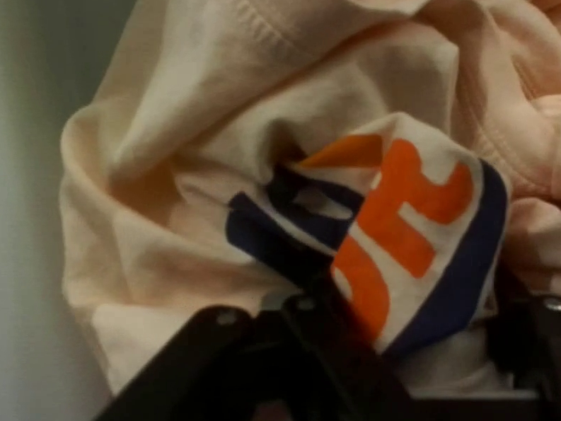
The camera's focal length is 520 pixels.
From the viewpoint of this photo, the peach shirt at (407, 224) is 12.3 cm away.
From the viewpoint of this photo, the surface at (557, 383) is 8.8 cm away.
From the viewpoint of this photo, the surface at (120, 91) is 17.4 cm away.
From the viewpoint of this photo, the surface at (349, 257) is 13.4 cm away.
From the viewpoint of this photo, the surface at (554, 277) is 14.9 cm away.
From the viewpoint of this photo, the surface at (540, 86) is 16.7 cm away.
